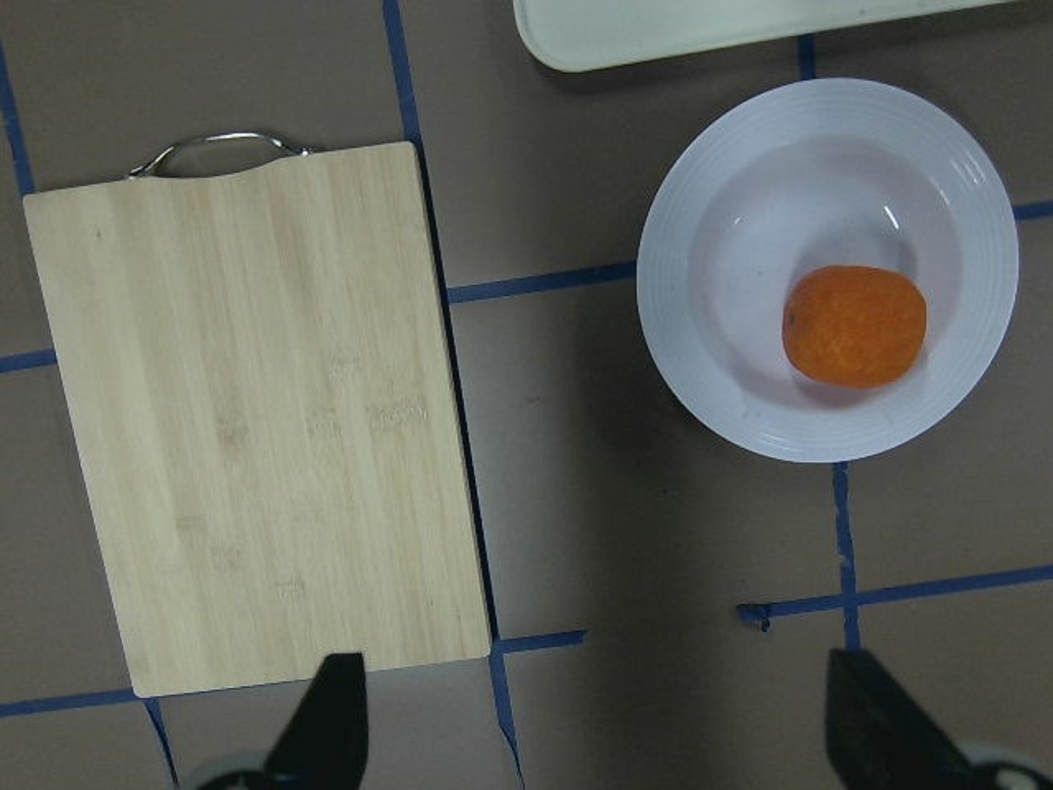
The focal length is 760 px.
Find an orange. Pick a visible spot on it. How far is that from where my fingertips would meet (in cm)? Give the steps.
Where the fingertips would meet: at (590, 671), depth ≈ 16.0 cm
Orange: at (853, 320), depth ≈ 41.5 cm
Forward = object depth − fingertip depth = 41.5 − 16.0 = 25.5 cm
Right of the fingertips ≈ 16.3 cm
Down from the fingertips ≈ -10.0 cm
Distance = √(forward² + right² + down²) = √(25.5² + 16.3² + (-10.0)²) = 31.9 cm
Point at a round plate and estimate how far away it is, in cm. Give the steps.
Location: (825, 171)
Edges: (827, 79), (827, 460)
Apparent size = 460 − 79 = 381 px
Actual size ≈ 22.0 cm
Distance = focal length × actual size / apparent size = 760 × 22.0 / 381 = 43.9 cm
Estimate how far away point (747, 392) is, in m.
0.464
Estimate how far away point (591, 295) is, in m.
0.480
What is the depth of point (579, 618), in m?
0.512
